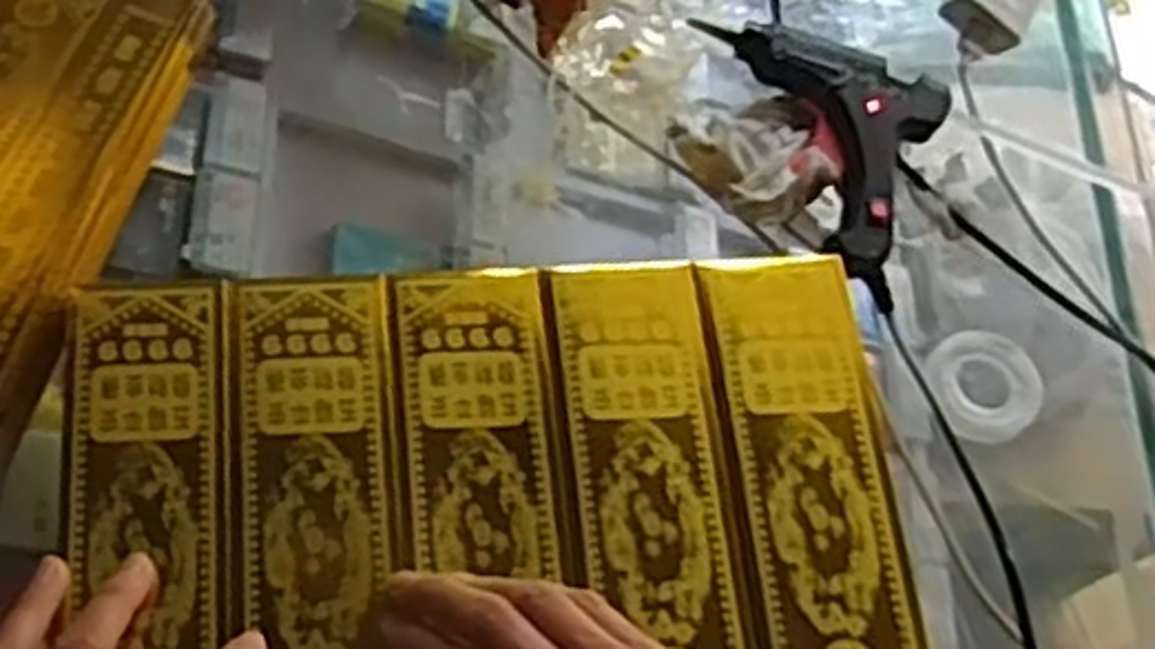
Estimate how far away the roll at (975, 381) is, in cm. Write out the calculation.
Edge pixels: (952, 333), (1020, 436)
True size: about 5.5 cm
Size in pixels = sqrt((1020 - 952)^2 + (436 - 333)^2) = 123 px
Focal length: about 1300 px
Depth = focal length * true size / size in pixels = 1300 * 5.5 / 123 = 58.1 cm
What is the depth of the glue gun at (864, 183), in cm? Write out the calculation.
Edge pixels: (717, 25), (888, 314)
True size: about 15.7 cm
Size in pixels = sqrt((888 - 717)^2 + (314 - 25)^2) = 336 px
Depth = focal length * true size / size in pixels = 1300 * 15.7 / 336 = 60.7 cm
